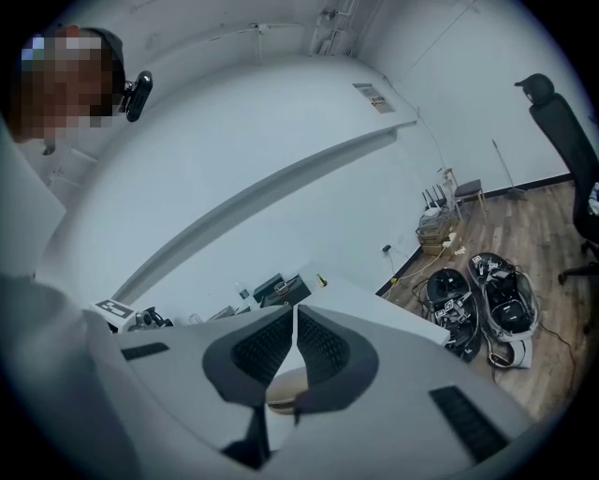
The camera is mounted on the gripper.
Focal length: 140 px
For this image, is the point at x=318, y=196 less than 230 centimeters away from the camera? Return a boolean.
True
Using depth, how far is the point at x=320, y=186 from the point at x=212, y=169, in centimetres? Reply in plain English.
Around 86.7 centimeters.
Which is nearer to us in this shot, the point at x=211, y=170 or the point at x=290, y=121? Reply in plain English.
the point at x=211, y=170
